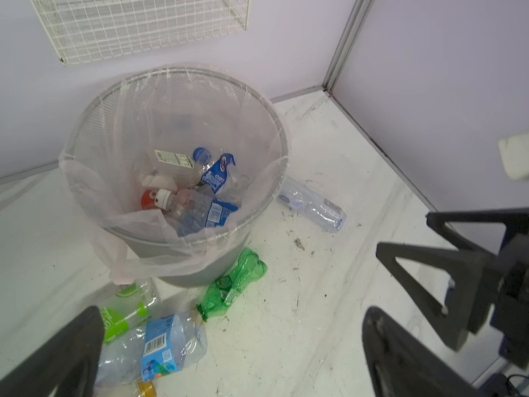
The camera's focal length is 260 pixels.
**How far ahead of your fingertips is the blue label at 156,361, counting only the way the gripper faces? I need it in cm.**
Close to 15.3 cm.

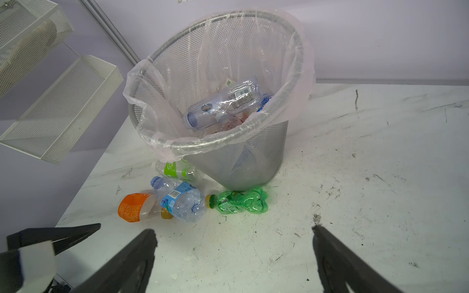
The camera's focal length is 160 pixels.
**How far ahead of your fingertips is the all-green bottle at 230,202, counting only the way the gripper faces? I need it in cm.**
Close to 20.7 cm.

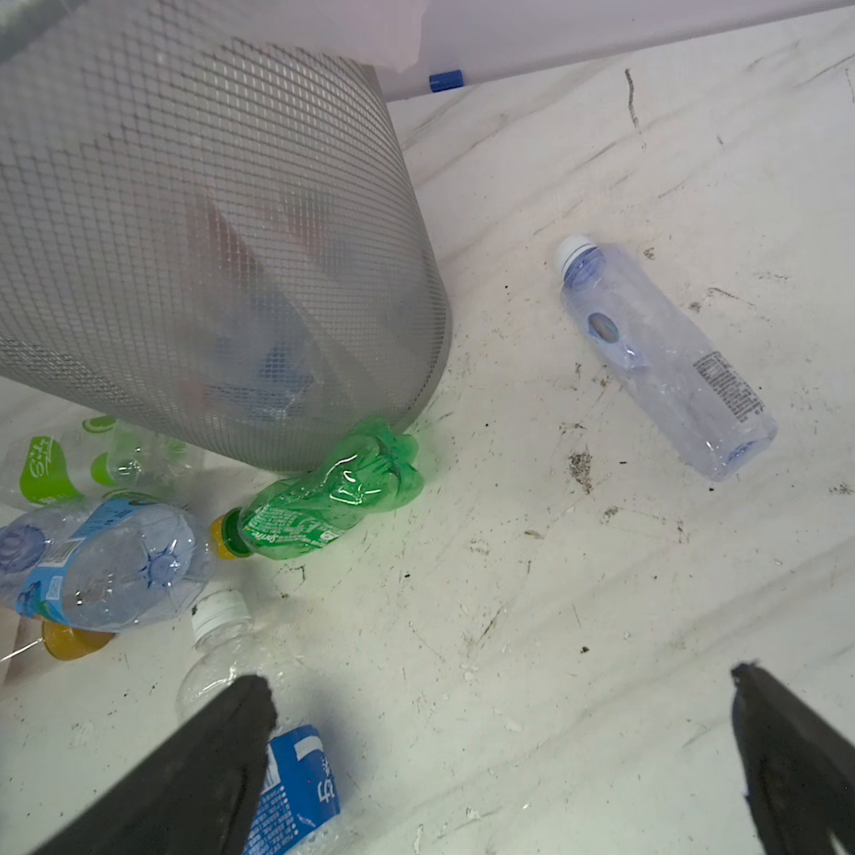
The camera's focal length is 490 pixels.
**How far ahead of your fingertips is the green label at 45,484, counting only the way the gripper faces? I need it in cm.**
Close to 22.7 cm.

